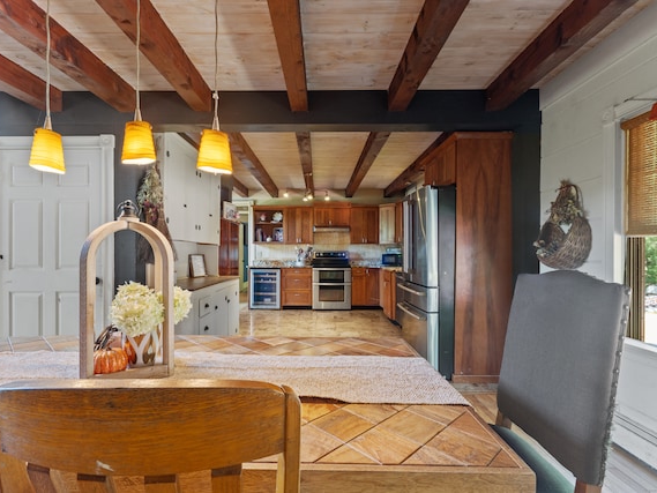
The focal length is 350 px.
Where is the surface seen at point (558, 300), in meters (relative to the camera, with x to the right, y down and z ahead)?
(0.72, 0.17, 1.13)

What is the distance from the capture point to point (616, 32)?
2.18m

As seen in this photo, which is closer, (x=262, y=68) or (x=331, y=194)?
(x=262, y=68)

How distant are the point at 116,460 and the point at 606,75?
10.1 ft

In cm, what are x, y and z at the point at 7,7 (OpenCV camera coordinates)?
(-159, -119, 168)

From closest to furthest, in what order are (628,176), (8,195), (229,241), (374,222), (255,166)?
1. (628,176)
2. (8,195)
3. (255,166)
4. (229,241)
5. (374,222)

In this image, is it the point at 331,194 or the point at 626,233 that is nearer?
the point at 626,233

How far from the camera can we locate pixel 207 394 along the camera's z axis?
0.42 meters

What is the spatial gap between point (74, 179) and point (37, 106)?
0.63 meters

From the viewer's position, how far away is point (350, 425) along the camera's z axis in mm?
856

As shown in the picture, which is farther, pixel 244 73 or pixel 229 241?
pixel 229 241

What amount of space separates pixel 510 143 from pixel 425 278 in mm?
1407

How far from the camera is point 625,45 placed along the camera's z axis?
212 cm

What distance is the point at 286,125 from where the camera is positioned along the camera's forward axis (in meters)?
2.96

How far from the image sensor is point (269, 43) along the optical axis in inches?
87.7

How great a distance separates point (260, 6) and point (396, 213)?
197 inches

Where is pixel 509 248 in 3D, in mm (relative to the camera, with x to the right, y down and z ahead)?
(1598, 21, 3167)

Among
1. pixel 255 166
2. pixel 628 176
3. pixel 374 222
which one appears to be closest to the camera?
pixel 628 176

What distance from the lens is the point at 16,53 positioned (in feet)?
7.56

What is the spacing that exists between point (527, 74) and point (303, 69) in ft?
4.89

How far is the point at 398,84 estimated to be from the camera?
251 cm

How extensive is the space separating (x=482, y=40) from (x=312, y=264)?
5.07 m

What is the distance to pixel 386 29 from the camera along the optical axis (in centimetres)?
211
